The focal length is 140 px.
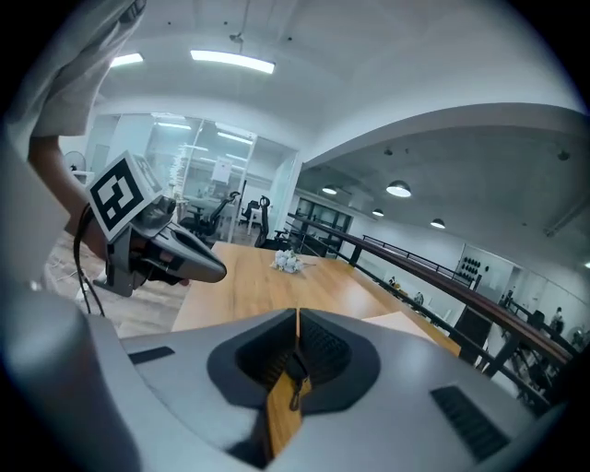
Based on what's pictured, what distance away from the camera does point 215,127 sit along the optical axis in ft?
6.70

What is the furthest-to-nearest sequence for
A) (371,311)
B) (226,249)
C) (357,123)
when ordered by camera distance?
1. (357,123)
2. (226,249)
3. (371,311)

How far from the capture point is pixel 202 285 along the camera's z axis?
0.39 meters

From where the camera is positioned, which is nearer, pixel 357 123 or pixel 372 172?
pixel 357 123

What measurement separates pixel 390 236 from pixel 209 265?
253.79 inches

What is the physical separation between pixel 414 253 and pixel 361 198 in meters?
2.91

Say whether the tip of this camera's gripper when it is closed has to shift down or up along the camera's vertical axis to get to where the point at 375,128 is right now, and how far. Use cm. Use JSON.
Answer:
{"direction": "up", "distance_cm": 116.4}

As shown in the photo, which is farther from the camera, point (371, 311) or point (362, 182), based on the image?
point (362, 182)

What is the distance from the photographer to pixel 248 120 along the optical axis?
209.4cm

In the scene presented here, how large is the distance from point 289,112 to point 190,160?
2.17 m

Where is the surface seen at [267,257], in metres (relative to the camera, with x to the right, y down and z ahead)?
(-0.169, 0.107, 0.776)

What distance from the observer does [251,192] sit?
4.41 m

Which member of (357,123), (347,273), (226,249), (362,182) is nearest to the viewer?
(226,249)

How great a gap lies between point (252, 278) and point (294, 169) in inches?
104.01

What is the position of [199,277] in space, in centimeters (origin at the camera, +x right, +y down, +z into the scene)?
(-11.8, 4.7, 14.5)

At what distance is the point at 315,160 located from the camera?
2367 mm

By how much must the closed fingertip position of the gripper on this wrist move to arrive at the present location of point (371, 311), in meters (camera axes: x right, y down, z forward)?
(0.321, 0.256, 0.409)

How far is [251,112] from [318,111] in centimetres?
135.0

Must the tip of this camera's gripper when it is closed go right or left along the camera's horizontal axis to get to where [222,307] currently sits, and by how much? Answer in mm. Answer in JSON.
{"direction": "left", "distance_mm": 203}

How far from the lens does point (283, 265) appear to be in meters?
0.68

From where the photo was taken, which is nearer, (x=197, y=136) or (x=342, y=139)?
(x=342, y=139)

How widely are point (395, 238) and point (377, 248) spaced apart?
5.21 metres

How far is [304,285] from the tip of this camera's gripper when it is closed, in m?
0.52

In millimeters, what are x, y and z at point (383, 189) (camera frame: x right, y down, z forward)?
(3131, -1814, 4480)

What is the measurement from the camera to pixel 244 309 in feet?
1.20

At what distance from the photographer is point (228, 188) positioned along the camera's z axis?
97.02 inches

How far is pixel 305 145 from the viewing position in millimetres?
2526
